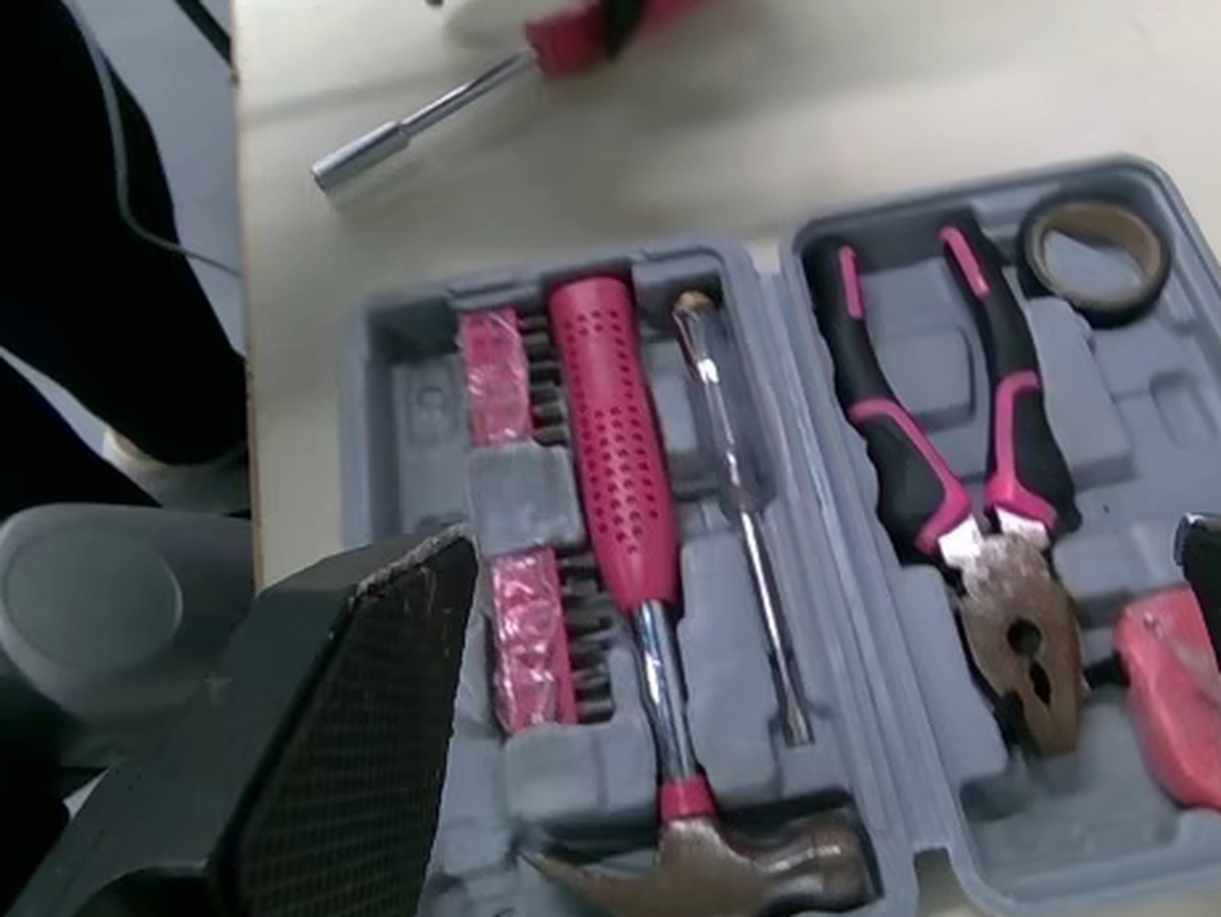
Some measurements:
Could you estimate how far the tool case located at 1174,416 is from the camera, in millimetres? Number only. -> 276
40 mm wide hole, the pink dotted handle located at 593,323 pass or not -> yes
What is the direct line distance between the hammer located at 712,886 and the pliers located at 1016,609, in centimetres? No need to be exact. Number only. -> 9
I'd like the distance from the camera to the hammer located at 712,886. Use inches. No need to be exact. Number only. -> 9
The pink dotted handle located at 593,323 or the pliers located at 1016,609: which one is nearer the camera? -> pliers
